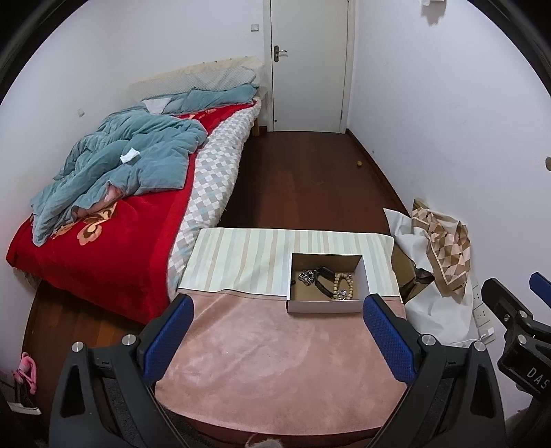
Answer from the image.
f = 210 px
farther item, the white door at (308, 65) vs the small open cardboard box at (323, 304):
the white door
measured depth of the patterned scarf at (444, 248):
0.74 m
measured depth of the striped cloth at (240, 255):
0.57 m
foreground pick, the pink cloth at (275, 355) vs the surface at (264, 66):
the pink cloth at (275, 355)
